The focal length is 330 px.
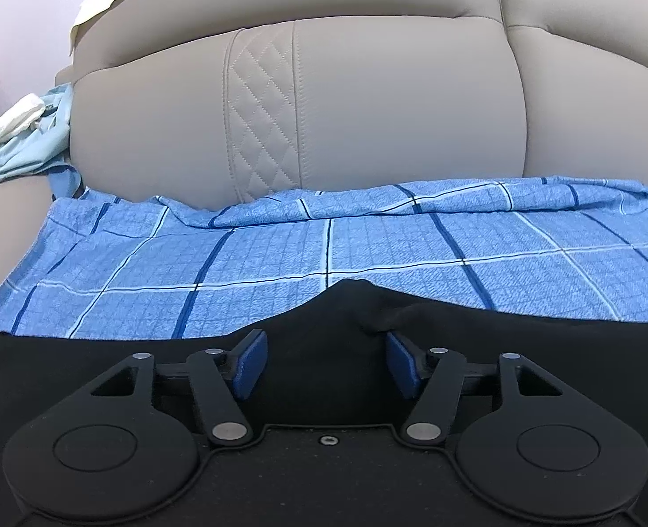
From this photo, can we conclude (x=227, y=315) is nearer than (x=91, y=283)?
Yes

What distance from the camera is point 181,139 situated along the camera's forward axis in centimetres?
36.3

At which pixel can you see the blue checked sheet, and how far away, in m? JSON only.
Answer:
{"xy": [286, 250], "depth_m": 0.292}

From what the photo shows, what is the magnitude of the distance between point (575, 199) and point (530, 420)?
0.379 metres

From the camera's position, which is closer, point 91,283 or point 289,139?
point 91,283

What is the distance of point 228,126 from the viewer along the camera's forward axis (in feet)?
1.160

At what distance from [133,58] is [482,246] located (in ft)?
1.707

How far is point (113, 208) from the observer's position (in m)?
0.379

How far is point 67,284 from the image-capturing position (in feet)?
0.890

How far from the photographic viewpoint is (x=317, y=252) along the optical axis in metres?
0.282

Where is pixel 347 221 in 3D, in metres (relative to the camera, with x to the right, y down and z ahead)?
(0.023, -0.041, 0.328)

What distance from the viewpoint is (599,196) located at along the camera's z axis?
307 mm

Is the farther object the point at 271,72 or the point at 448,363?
the point at 271,72

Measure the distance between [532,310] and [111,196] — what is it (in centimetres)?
50.2

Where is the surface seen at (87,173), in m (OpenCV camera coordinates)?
(-0.362, -0.134, 0.402)

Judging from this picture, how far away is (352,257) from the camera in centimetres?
27.1

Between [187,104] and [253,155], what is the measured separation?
11.3cm

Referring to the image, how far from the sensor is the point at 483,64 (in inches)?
12.62
